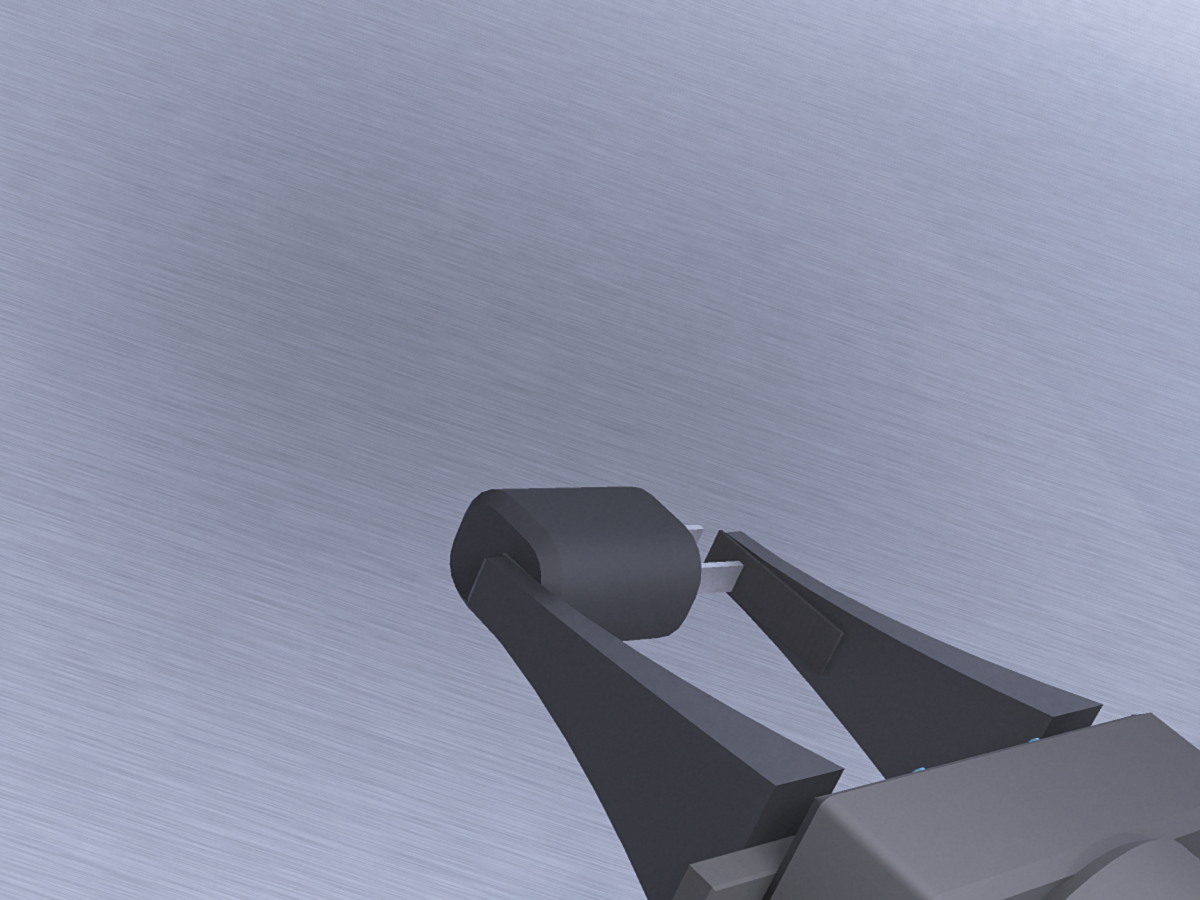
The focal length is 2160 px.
From this vantage point, how far off is the plug at column 594, row 554? Use a full sentence.
The plug at column 594, row 554 has a depth from the camera of 38.6 cm.
If I'm looking through this camera, how far away is pixel column 482, row 551? Use a full sentence.
In camera coordinates, pixel column 482, row 551 has a depth of 39.1 cm.
From where the camera stands, is pixel column 791, row 567 or pixel column 723, row 316 closer? Use a full sentence.
Looking at pixel column 791, row 567 and pixel column 723, row 316, the camera sits closer to pixel column 791, row 567.
distance pixel column 1040, row 634 and pixel column 517, row 857
Use a full sentence.
The distance separating pixel column 1040, row 634 and pixel column 517, row 857 is roughly 34.8 cm.
Determine whether pixel column 517, row 857 is positioned at a distance of less than 60 cm from the camera.
no
Find the depth of pixel column 522, row 93. Use a full sentence.
The z-distance from the camera to pixel column 522, row 93 is 140.2 cm.
From this vantage point, how far off is pixel column 678, row 689? Use a full sentence.
The distance from the camera to pixel column 678, row 689 is 35.2 cm.
